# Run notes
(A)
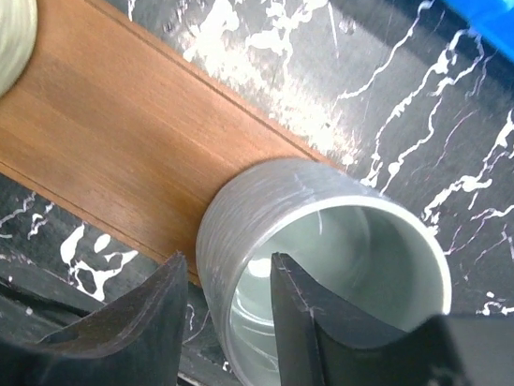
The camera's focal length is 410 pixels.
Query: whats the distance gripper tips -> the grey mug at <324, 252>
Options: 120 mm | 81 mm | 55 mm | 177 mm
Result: 120 mm
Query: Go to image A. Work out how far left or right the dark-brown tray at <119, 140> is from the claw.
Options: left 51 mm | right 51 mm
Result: left 51 mm
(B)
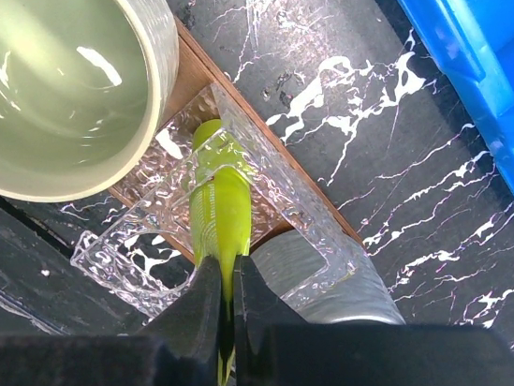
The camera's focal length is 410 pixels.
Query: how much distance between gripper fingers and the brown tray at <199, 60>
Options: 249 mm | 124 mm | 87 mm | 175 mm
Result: 124 mm
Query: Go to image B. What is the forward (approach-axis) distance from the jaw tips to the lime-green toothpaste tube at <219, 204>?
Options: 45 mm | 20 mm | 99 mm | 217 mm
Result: 20 mm
